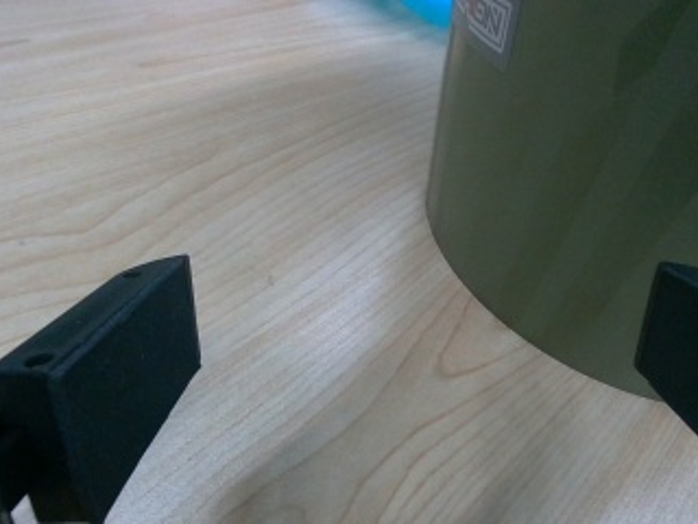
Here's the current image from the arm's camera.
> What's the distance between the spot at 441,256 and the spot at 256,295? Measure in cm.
about 6.7 cm
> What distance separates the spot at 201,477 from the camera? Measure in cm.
about 11.3 cm
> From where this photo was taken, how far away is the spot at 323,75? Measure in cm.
about 26.2 cm
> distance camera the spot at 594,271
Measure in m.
about 0.118 m
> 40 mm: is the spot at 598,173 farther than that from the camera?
yes
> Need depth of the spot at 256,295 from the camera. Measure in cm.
about 15.2 cm
